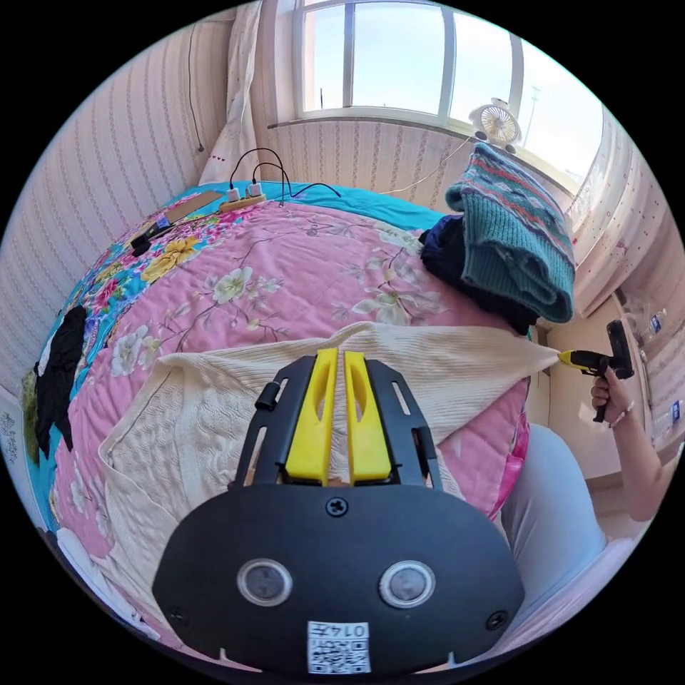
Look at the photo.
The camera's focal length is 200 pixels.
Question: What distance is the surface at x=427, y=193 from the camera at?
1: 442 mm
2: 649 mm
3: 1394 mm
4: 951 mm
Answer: 4

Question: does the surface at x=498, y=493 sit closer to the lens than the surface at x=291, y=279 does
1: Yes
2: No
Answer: 1

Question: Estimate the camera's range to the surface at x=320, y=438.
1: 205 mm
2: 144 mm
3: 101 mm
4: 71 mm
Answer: 4

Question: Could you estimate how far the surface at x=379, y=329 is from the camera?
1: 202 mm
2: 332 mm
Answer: 2

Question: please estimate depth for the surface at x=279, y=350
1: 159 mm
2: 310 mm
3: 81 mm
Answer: 2

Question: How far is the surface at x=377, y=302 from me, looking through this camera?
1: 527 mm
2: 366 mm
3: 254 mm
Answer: 2

